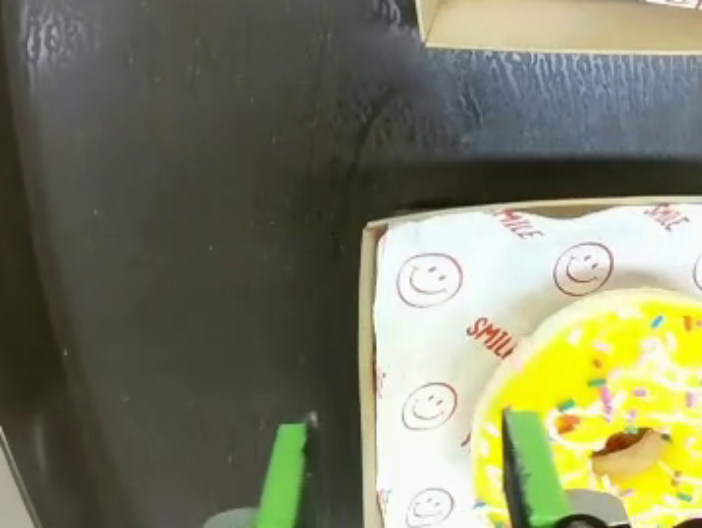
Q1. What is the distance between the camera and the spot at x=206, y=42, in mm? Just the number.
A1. 181

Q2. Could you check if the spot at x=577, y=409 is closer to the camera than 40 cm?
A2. yes

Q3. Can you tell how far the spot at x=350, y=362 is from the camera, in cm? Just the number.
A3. 21.7

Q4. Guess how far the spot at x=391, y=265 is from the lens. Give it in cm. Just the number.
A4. 18.3

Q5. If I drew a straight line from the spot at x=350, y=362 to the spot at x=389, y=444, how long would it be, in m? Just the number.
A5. 0.028

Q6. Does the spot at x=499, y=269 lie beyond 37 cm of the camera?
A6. no

